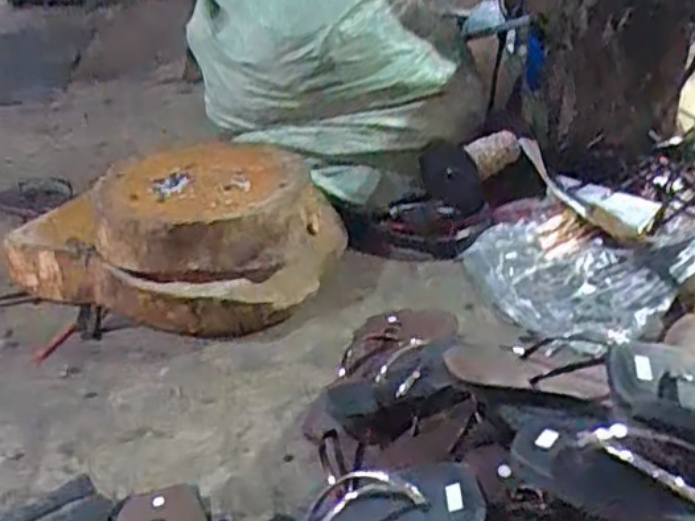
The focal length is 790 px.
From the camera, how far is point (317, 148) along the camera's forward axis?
140.4 cm

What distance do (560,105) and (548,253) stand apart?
16.78 inches

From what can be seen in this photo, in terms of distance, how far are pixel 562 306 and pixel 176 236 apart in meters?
0.55

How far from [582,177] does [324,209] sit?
49.9cm

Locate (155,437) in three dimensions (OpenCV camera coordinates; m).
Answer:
(-0.231, 0.212, 0.929)

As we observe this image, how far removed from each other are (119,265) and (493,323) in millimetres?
534

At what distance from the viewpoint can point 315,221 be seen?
122.4cm

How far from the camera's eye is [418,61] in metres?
1.52

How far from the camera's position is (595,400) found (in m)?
0.72

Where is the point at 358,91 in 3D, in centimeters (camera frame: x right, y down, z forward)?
(2.0, -30.3, 143.2)

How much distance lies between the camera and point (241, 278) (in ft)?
3.63

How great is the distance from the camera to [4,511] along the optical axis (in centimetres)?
83.2

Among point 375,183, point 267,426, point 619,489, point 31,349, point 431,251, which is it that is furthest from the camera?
point 375,183

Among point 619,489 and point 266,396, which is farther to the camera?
point 266,396

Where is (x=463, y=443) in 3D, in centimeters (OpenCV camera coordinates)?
(11.6, 18.3, 78.8)

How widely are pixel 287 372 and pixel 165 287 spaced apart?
0.672 feet

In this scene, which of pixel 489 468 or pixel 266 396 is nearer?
pixel 489 468

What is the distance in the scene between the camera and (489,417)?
78.8 cm

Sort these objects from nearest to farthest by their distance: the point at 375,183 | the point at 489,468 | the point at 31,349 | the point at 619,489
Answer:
the point at 619,489, the point at 489,468, the point at 31,349, the point at 375,183

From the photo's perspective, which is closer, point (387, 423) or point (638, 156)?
point (387, 423)

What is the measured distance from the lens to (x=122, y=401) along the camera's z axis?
0.98 m

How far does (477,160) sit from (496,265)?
29.0 cm

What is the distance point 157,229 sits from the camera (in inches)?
40.68
